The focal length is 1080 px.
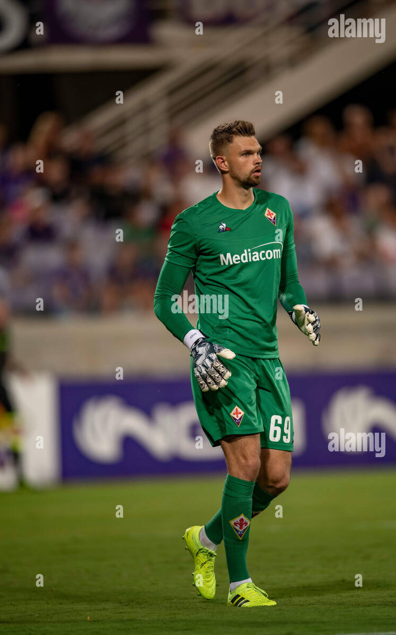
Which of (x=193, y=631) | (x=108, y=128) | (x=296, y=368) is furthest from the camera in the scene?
(x=108, y=128)

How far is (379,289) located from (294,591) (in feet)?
28.4

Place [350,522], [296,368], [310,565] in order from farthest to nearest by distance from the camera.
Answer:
1. [296,368]
2. [350,522]
3. [310,565]

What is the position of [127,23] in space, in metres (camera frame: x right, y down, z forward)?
(-1.11, -4.64, 17.12)

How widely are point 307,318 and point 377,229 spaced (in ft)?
29.2

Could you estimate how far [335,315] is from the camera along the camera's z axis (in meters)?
14.1

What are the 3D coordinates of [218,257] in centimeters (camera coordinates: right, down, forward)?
(10, -31, 553)

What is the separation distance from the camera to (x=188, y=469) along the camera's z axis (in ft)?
42.2

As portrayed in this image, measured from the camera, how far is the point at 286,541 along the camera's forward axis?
322 inches

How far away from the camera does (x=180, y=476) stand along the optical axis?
12.8 metres

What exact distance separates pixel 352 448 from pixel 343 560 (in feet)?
21.2

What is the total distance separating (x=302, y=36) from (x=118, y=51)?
9.67 feet

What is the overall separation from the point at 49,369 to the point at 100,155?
3.26 metres

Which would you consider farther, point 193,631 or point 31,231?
point 31,231

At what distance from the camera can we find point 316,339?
559cm

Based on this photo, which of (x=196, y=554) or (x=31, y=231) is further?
(x=31, y=231)

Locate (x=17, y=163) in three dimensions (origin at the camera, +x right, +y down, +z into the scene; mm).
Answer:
(-2443, -2086, 14701)

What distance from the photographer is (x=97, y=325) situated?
14.0 metres

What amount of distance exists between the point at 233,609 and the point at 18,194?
990 cm

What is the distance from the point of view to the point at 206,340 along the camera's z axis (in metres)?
5.37

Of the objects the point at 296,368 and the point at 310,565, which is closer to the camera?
the point at 310,565

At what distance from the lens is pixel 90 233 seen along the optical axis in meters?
14.1

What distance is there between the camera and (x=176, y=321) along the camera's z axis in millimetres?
5532
